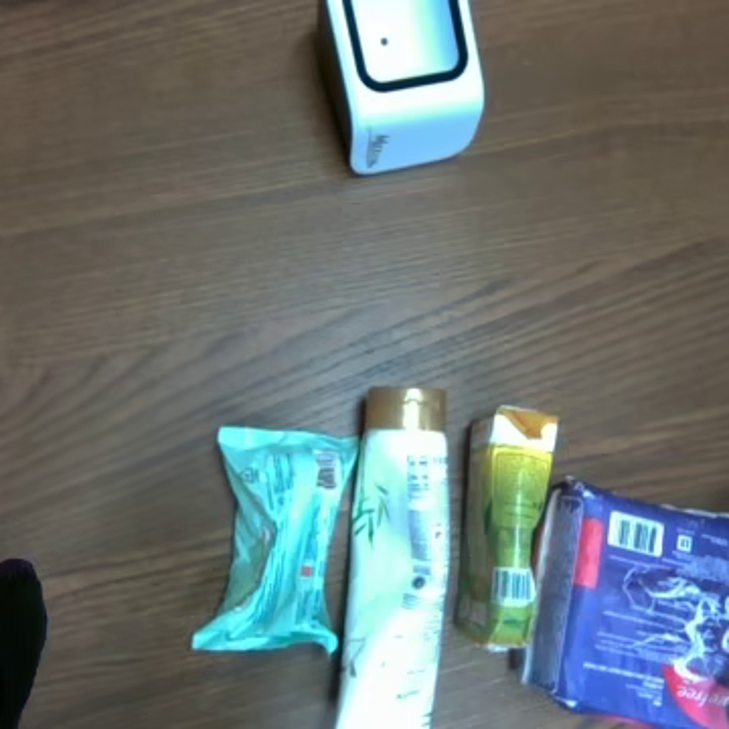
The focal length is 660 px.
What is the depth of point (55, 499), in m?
0.39
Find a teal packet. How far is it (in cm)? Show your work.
Location: (290, 468)
Opposite edges: (264, 648), (287, 432)
Size in pixels = √((287 - 264)² + (648 - 432)²) = 217 px
Physical size ≈ 12.1 cm
Distance = focal length · physical size / size in pixels = 660 · 12.1 / 217 = 36.8 cm
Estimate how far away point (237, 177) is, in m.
0.45
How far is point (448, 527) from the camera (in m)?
0.38
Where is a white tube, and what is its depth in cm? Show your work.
Location: (403, 497)
Opposite edges: (351, 556), (448, 563)
Size in pixels = √((448 - 351)² + (563 - 556)²) = 97 px
Physical size ≈ 5.6 cm
Distance = focal length · physical size / size in pixels = 660 · 5.6 / 97 = 38.1 cm
